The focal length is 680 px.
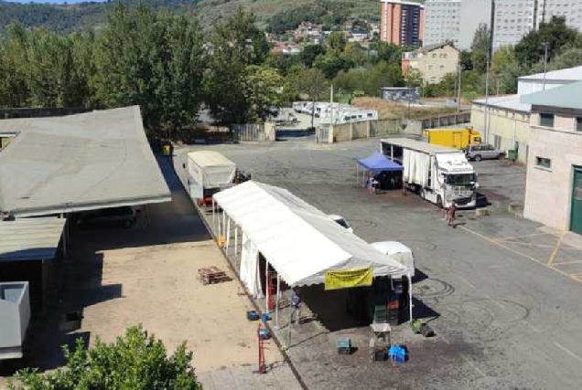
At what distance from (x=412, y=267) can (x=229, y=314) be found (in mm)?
6255

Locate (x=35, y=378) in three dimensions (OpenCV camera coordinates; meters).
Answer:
(-3.32, 2.39, 8.88)

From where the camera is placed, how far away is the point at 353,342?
1859 cm

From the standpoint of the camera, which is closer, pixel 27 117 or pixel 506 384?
pixel 506 384

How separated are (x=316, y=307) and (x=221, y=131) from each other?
166 feet

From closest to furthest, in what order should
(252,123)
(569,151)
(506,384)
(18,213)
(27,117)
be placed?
(506,384)
(18,213)
(569,151)
(27,117)
(252,123)

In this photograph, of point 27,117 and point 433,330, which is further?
point 27,117

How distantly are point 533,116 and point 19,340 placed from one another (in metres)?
25.9

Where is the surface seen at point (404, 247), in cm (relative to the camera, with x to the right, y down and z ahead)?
(376, 177, 2277)

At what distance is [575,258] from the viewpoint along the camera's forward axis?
27047mm

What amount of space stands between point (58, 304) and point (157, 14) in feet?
152

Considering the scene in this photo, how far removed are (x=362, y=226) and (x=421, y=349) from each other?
14554 mm

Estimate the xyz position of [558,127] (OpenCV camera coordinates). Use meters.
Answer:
(12.42, -3.14, 31.72)

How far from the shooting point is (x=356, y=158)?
5434 centimetres

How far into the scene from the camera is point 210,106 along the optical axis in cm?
6756

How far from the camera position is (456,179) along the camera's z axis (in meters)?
35.8

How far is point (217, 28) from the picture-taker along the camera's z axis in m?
75.9

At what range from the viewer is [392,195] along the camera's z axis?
40062 millimetres

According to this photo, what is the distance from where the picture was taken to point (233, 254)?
1073 inches

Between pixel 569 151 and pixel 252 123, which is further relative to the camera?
pixel 252 123

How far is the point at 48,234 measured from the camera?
23.1 m

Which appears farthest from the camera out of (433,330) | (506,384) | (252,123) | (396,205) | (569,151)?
(252,123)

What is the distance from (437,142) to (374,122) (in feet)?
42.4
